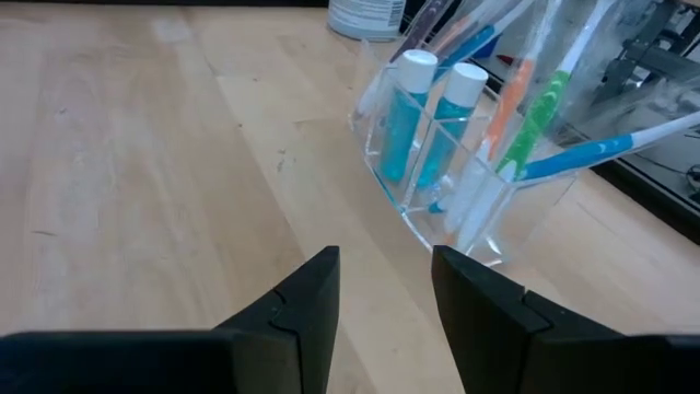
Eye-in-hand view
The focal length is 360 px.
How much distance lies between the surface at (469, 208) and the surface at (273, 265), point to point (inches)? 4.7 inches.
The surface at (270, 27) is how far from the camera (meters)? 0.475 meters.
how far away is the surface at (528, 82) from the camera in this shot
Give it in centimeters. 19.4 centimeters.
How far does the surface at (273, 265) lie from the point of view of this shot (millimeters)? 207 millimeters.
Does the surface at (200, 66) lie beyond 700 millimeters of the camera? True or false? False.
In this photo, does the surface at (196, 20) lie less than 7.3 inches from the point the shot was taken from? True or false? False.
